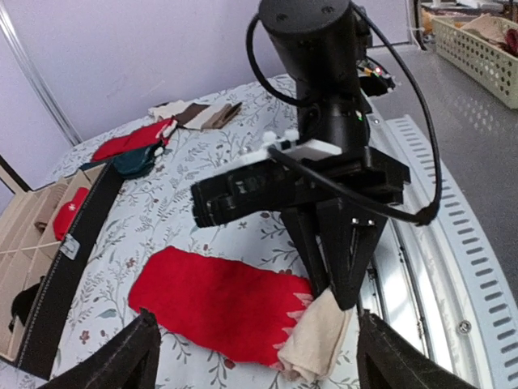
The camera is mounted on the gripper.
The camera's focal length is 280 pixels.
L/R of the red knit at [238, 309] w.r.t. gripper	left
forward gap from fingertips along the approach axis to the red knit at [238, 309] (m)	0.081
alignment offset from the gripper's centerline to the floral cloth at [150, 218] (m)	left: 0.141, then down: 0.094
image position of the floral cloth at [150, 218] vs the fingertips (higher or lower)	higher
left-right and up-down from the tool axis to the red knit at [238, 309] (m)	left: 0.015, then down: 0.085
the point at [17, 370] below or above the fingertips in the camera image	below
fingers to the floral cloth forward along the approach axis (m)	0.232
